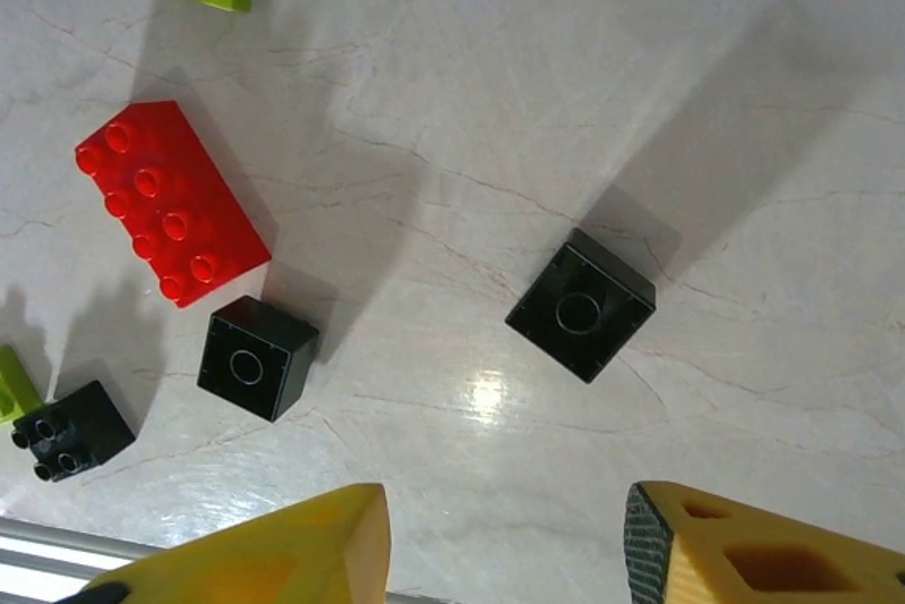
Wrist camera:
### Tell me: right or left, which direction moves the gripper toward the red lego seen at column 152, row 169?
left

### which way from the jaws is the studded black cube seen at column 79, row 430 in the image, right or left?
left

### Answer up or down. In the frame, which way is the red lego seen at column 152, row 169 from the studded black cube seen at column 79, row 430?
up

### Would a 20 cm advance of the gripper push its fingertips past the spot where they're even with the red lego seen at column 152, row 169?
yes

